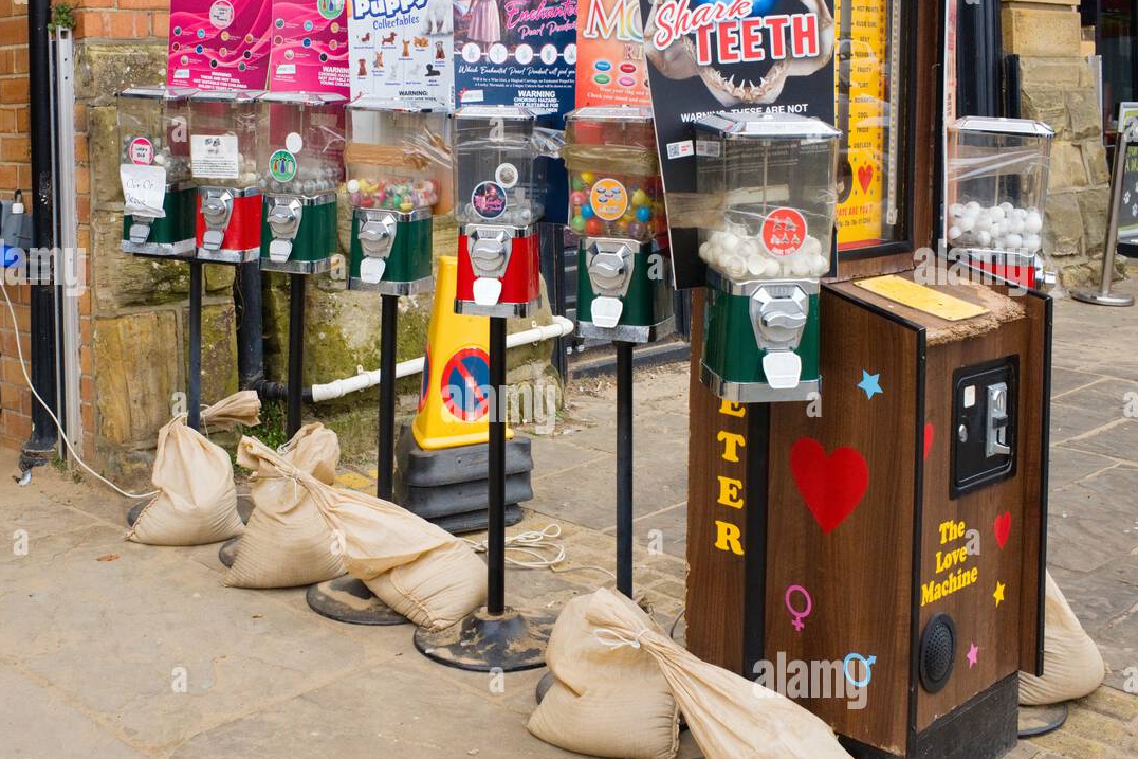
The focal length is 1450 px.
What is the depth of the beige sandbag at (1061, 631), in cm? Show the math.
Edges: (1053, 579), (1021, 705)
True size ≈ 34.2 cm
Apparent size = √((1053 − 1021)² + (705 − 579)²) = 130 px
Depth = focal length × true size ÷ apparent size = 1450 × 34.2 ÷ 130 = 381.5 cm
